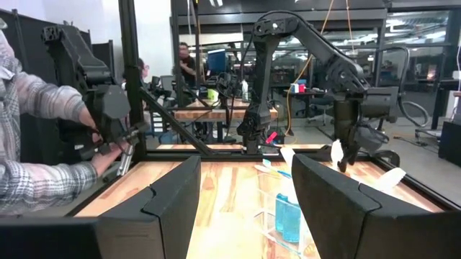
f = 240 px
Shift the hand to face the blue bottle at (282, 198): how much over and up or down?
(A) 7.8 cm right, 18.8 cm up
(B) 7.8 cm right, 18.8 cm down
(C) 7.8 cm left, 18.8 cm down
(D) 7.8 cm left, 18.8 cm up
(B)
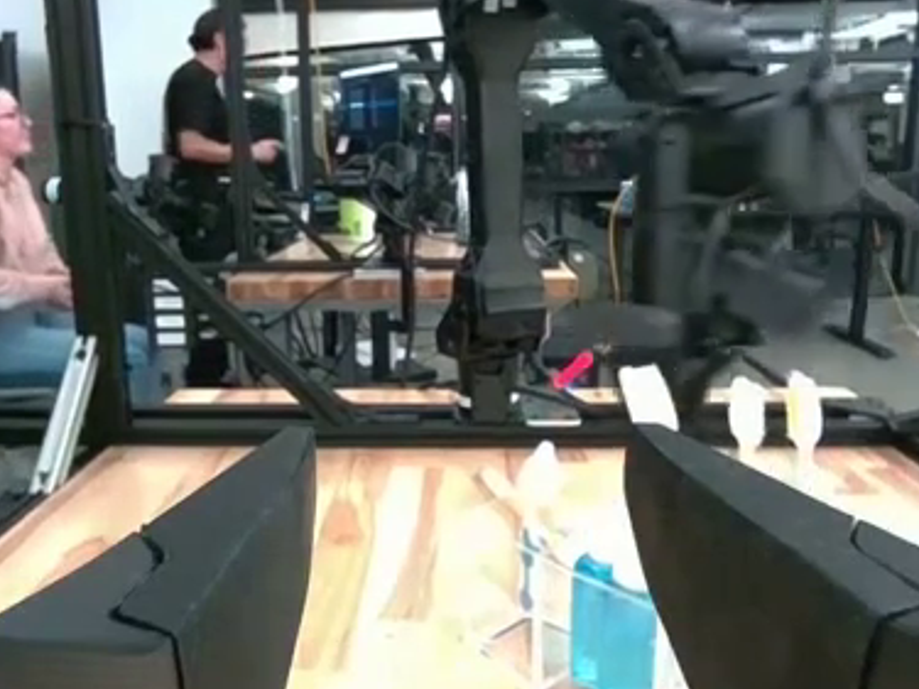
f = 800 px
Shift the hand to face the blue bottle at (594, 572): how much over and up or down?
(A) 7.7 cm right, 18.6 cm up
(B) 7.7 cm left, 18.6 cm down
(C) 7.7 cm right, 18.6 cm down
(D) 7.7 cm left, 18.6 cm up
(C)
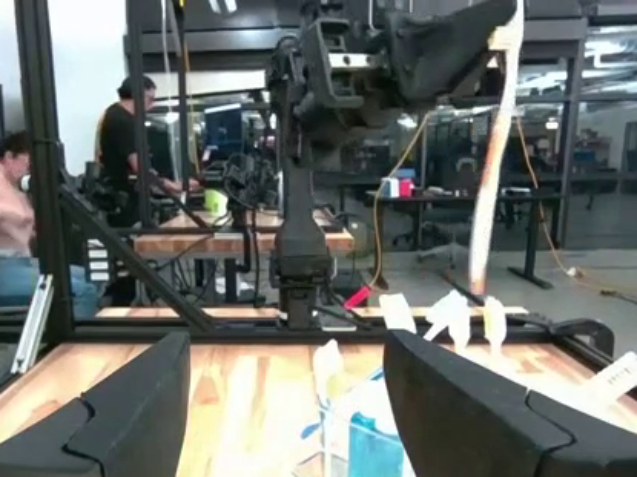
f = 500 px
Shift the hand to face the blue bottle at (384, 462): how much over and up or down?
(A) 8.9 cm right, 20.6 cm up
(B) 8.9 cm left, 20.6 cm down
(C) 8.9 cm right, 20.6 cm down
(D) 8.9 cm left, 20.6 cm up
(C)
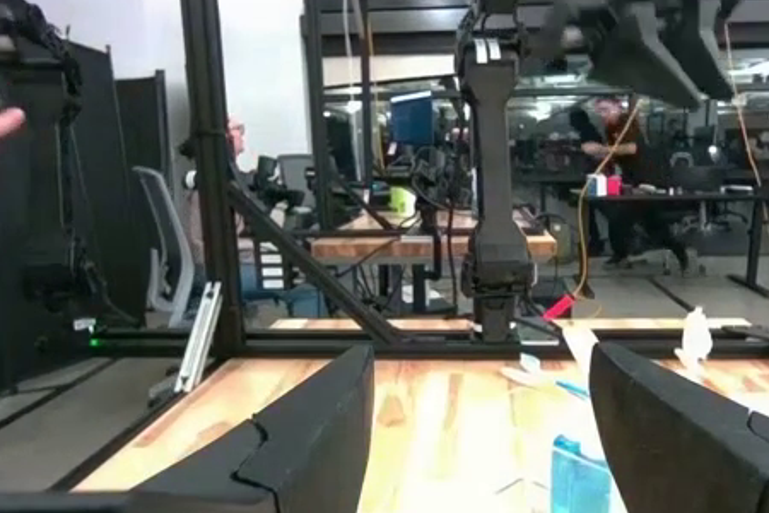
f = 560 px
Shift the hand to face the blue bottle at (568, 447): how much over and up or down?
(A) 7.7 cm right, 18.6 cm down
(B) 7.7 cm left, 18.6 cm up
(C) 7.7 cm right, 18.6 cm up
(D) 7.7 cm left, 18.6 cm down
(A)
